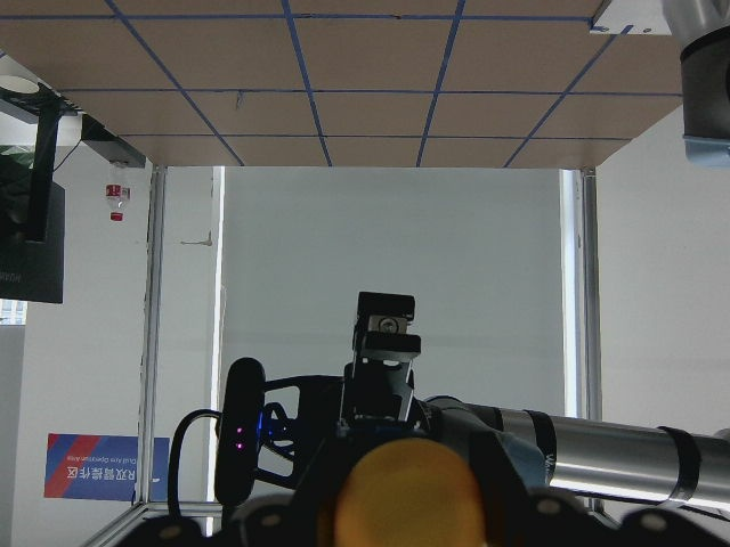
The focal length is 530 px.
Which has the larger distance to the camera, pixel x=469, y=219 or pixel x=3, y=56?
pixel x=469, y=219
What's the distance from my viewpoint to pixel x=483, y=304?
~2.57 m
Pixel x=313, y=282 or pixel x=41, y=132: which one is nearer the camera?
pixel x=41, y=132
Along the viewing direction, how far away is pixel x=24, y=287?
~1.22 m
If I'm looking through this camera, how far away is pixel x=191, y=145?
~1.29 m
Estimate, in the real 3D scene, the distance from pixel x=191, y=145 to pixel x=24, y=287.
~0.51 m
